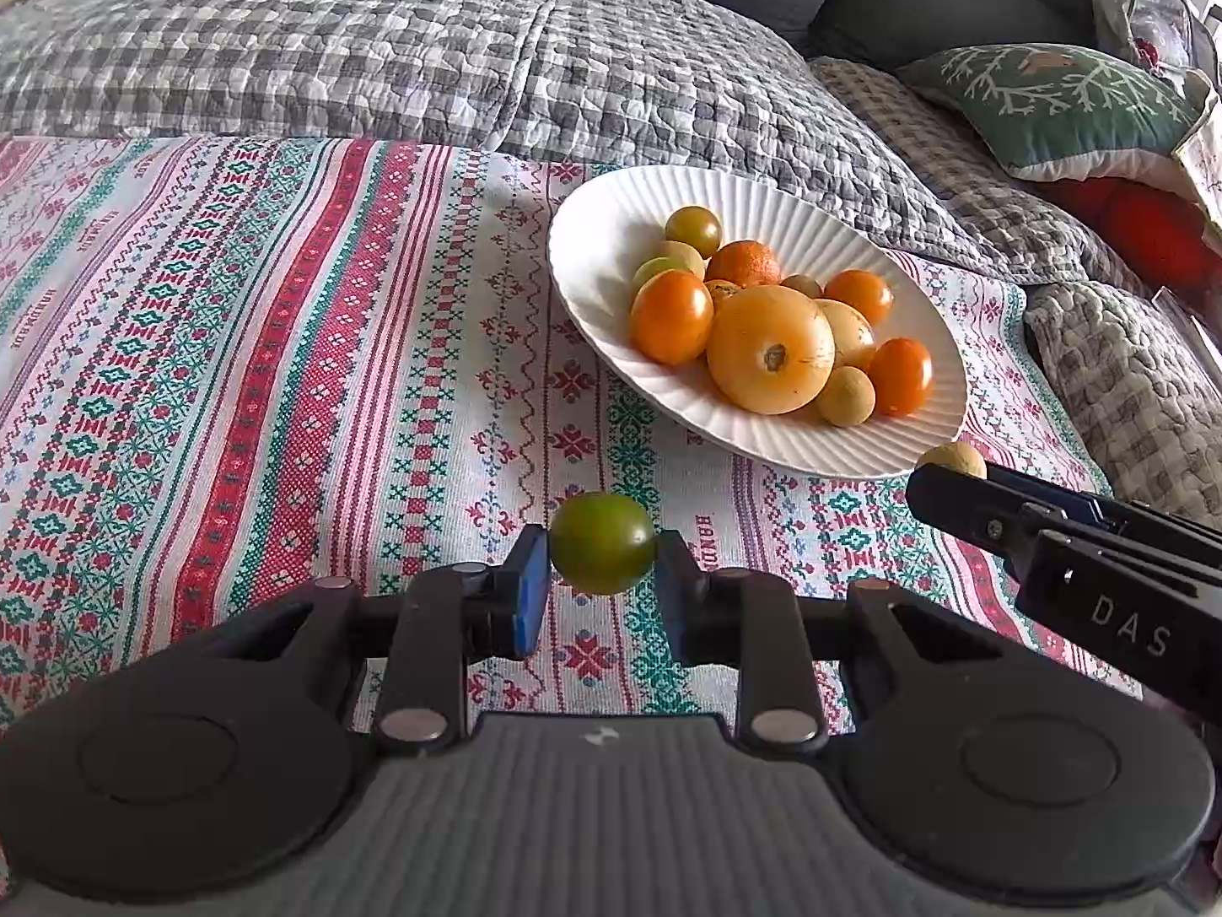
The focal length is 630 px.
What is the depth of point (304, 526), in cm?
18.3
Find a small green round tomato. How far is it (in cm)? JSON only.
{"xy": [603, 542], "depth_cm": 14.6}
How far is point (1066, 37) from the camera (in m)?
0.693
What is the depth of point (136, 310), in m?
0.223
